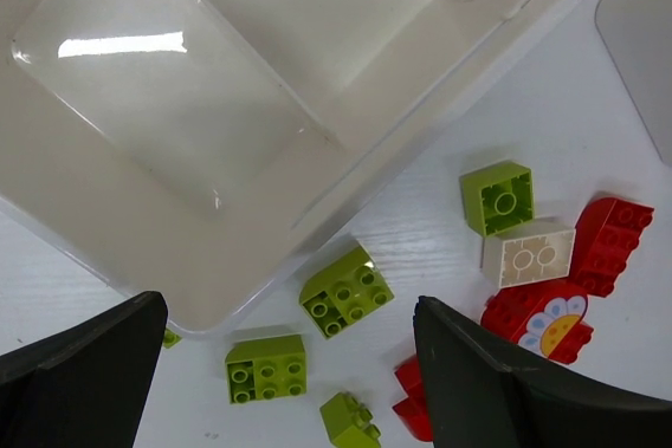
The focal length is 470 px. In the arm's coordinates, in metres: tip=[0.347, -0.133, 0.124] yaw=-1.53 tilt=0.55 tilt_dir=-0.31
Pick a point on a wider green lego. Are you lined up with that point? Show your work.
Wider green lego: pixel (348, 290)
Spot straight below the gripper: (274, 279)
Gap right in the image ≈ 0.051 m
Gap up in the image ≈ -0.042 m
Image right, in the arm's axes = (cos(yaw), sin(yaw)) = (cos(-1.53), sin(-1.53)) = (0.041, -0.999)
Image up, in the arm's axes = (-sin(yaw), cos(yaw)) = (0.999, 0.041)
Move = gap right · image right + gap up · image up = 0.051 · (0.041, -0.999) + (-0.042) · (0.999, 0.041) = (-0.040, -0.053) m
Target = tip + move = (0.347, -0.133) + (-0.040, -0.053) = (0.307, -0.186) m
Length of the move = √((-0.040)² + (-0.053)²) = 0.066 m
Lined up (within 0.02 m)? 0.066 ≥ 0.02, so no
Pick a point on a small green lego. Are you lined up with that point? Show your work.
Small green lego: pixel (498, 196)
Spot straight below the gripper: (274, 279)
Gap right in the image ≈ 0.134 m
Gap up in the image ≈ 0.008 m
Image right, in the arm's axes = (cos(yaw), sin(yaw)) = (cos(-1.53), sin(-1.53)) = (0.041, -0.999)
Image up, in the arm's axes = (-sin(yaw), cos(yaw)) = (0.999, 0.041)
Move = gap right · image right + gap up · image up = 0.134 · (0.041, -0.999) + 0.008 · (0.999, 0.041) = (0.013, -0.134) m
Target = tip + move = (0.347, -0.133) + (0.013, -0.134) = (0.360, -0.267) m
Length of the move = √(0.013² + (-0.134)²) = 0.135 m
Lined up (within 0.02 m)? 0.135 ≥ 0.02, so no
